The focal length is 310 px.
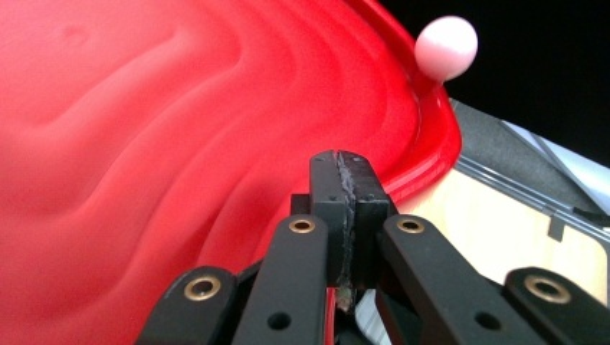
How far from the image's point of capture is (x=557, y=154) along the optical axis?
123.5 centimetres

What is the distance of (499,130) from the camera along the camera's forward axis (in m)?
1.375

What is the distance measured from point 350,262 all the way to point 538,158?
156.0 centimetres

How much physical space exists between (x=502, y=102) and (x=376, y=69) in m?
1.027

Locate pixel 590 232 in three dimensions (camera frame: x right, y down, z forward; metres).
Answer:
(0.991, 0.209, 1.068)

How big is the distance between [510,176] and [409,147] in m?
1.301

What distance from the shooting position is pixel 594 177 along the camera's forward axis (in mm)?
1168

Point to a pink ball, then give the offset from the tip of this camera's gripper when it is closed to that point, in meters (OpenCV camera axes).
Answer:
(445, 46), offset (0.065, -0.074, 0.053)

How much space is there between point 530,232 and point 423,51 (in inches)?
18.63

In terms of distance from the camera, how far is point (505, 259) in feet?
1.547

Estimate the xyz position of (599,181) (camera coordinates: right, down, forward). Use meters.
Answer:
(1.107, 0.038, 1.158)

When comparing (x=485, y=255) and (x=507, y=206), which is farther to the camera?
(x=507, y=206)

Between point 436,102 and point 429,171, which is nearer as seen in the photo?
point 429,171

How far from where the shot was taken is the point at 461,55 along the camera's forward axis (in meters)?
0.165

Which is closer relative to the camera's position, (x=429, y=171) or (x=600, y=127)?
(x=429, y=171)

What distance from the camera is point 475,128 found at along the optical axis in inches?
53.55

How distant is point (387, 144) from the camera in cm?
17.7

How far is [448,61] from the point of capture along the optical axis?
169mm
